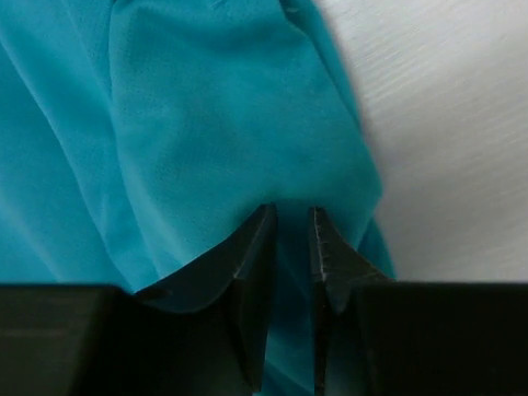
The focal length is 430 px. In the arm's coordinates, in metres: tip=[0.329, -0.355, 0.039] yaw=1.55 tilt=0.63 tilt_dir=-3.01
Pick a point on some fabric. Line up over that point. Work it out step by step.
Fabric: at (150, 101)
Where the gripper would land: (291, 215)
Gap right in the image: about -0.048 m
Gap up in the image: about 0.039 m
Image right, in the arm's axes = (cos(yaw), sin(yaw)) = (cos(1.55), sin(1.55)) = (0.021, 1.000)
Image up, in the arm's axes = (-sin(yaw), cos(yaw)) = (-1.000, 0.021)
Move = gap right * image right + gap up * image up = -0.048 * (0.021, 1.000) + 0.039 * (-1.000, 0.021) = (-0.040, -0.047) m
New position = tip + move = (0.329, -0.355) + (-0.040, -0.047) = (0.289, -0.402) m
Length of the move = sqrt((-0.040)^2 + (-0.047)^2) = 0.062 m
Lined up to begin with (within 0.02 m)? 0.062 >= 0.02, so no
